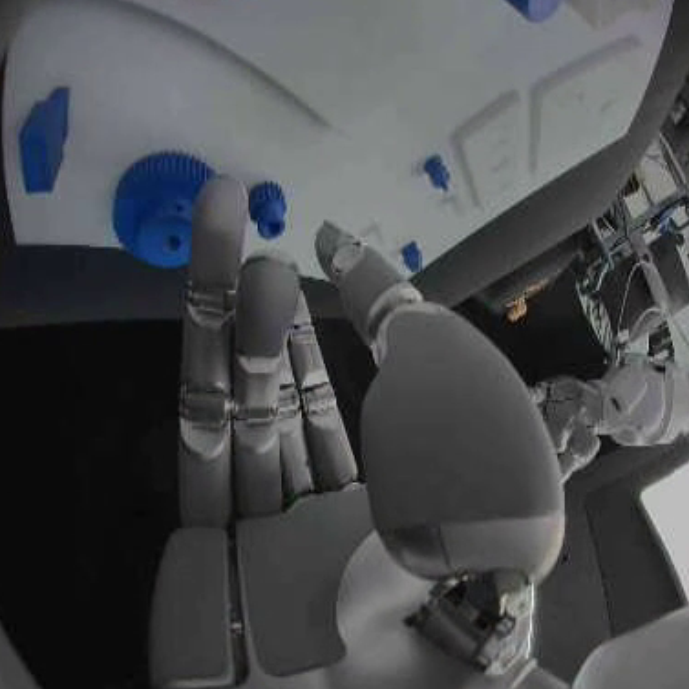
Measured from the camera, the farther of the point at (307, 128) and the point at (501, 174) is the point at (501, 174).
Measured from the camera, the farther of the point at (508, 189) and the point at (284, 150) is the point at (508, 189).
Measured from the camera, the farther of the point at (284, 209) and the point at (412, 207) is the point at (412, 207).
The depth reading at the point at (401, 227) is 8.5 inches.
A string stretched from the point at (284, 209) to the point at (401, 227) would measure 5.0 inches.
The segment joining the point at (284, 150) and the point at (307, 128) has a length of 0.6 inches.
